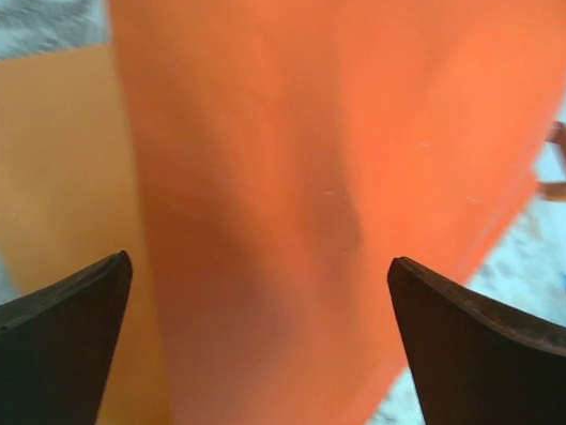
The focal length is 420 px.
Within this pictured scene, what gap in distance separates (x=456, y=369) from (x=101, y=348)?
96 mm

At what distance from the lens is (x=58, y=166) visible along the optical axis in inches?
6.79

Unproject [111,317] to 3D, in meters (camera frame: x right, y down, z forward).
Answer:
(-0.054, 0.033, 0.129)

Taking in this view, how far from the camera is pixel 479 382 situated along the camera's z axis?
0.089m

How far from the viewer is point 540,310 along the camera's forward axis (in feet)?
2.033

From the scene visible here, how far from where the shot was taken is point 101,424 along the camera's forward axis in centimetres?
17.5

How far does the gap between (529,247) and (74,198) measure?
2.009 ft

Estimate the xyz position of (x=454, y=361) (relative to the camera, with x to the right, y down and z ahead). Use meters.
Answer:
(0.041, 0.035, 0.102)

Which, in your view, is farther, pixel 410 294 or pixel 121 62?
pixel 121 62

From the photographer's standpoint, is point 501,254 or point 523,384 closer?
point 523,384

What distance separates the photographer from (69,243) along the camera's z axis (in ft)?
0.567

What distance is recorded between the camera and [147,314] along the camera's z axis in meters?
0.194

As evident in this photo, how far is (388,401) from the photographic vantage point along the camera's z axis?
328 millimetres

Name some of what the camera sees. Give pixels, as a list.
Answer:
- paper [293, 169]

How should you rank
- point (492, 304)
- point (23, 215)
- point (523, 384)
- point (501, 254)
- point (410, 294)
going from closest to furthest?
point (523, 384) → point (492, 304) → point (410, 294) → point (23, 215) → point (501, 254)

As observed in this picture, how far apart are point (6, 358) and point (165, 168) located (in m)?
0.140

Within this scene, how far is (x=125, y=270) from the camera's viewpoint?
0.472 ft

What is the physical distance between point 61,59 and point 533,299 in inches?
25.30
